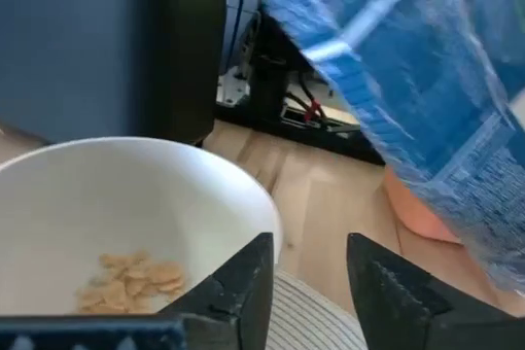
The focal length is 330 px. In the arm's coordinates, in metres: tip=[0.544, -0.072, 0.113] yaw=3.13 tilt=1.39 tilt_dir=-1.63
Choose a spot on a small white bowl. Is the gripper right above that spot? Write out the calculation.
Small white bowl: pixel (103, 222)
Spot straight below the gripper: below the picture
Offset right in the picture ≈ -0.094 m
Offset up in the picture ≈ 0.058 m
Picture right, in the arm's axes = (cos(yaw), sin(yaw)) = (cos(3.13), sin(3.13)) = (-1.000, 0.012)
Picture up, in the arm's axes = (-sin(yaw), cos(yaw)) = (-0.012, -1.000)
Move = offset right · picture right + offset up · picture up = -0.094 · (-1.000, 0.012) + 0.058 · (-0.012, -1.000) = (0.093, -0.059) m
Goal = tip + move = (0.544, -0.072) + (0.093, -0.059) = (0.637, -0.131) m
Distance to move = √(0.093² + (-0.059)²) = 0.110 m
Lined up (within 0.02 m)? 0.110 ≥ 0.02, so no
